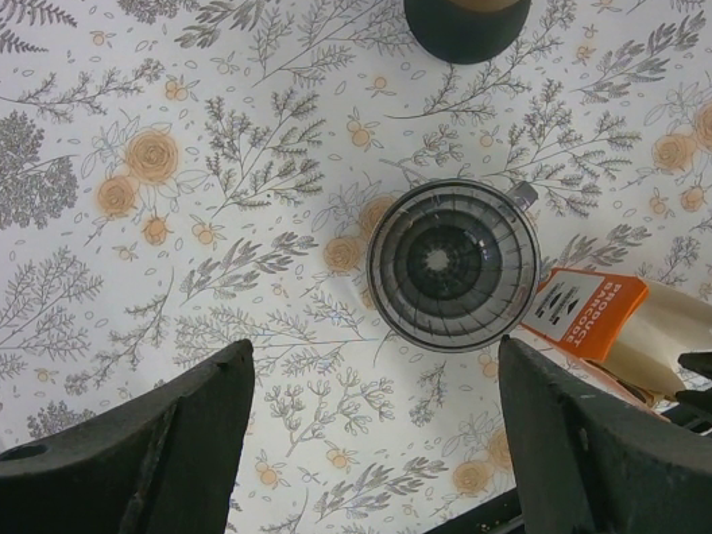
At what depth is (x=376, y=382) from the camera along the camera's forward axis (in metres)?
0.407

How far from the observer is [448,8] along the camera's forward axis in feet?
1.077

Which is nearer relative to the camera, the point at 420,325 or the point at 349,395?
the point at 420,325

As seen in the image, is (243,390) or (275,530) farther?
(275,530)

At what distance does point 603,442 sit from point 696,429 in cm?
40.8

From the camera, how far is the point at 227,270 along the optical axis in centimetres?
40.7

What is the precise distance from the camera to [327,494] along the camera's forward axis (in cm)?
41.3

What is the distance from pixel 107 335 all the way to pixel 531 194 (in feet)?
1.082

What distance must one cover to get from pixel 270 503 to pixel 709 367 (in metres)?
0.325

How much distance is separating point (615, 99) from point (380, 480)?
1.124 feet

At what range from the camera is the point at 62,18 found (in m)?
0.403

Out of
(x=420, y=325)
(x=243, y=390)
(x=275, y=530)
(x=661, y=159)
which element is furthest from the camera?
(x=275, y=530)

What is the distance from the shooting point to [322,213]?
0.402 m

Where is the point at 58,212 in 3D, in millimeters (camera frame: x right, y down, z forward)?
(-225, -41, 411)

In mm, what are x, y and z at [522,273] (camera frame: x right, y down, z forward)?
(104, 4, 324)

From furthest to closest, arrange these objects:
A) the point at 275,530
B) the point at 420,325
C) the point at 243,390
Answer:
1. the point at 275,530
2. the point at 420,325
3. the point at 243,390

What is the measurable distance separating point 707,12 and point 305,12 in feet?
0.974

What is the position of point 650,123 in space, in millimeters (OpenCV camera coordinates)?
(221, -108, 387)

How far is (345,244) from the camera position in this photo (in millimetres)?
402

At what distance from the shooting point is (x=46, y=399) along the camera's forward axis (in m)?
0.419

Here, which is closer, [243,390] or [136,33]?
[243,390]

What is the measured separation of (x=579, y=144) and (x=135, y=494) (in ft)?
1.283

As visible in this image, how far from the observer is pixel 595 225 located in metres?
0.393
